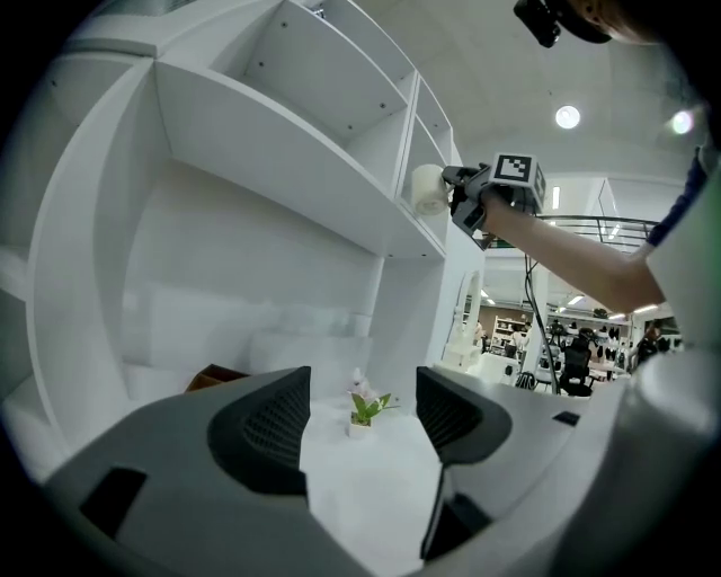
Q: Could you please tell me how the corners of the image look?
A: The corners are dark, as is common with a very wide-angle lens.
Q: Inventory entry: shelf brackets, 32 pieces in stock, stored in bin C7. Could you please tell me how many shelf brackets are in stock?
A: There are 32 shelf brackets in stock.
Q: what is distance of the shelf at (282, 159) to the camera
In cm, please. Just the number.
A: 20.9
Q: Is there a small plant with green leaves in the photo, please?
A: Yes, there is a small plant with green leaves.
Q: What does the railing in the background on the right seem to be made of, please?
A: Dark metal, it seems
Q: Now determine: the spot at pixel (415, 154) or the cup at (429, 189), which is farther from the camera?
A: spot at pixel (415, 154)
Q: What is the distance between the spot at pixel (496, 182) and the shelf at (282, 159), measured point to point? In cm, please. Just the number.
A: 31.8
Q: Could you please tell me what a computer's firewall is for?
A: Filtering network traffic to block unwanted connections
